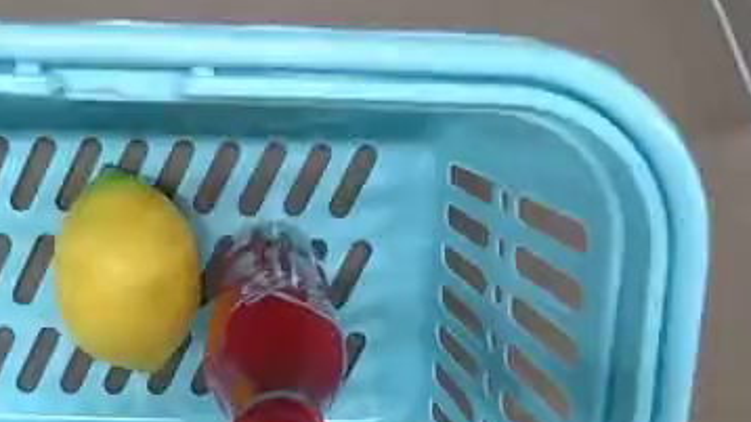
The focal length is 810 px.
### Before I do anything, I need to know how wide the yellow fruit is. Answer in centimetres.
6.8 centimeters

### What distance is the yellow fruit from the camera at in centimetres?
33.8 centimeters

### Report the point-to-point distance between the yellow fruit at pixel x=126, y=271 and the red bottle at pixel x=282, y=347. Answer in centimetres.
9.9 centimeters

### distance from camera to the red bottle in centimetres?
26.5 centimeters

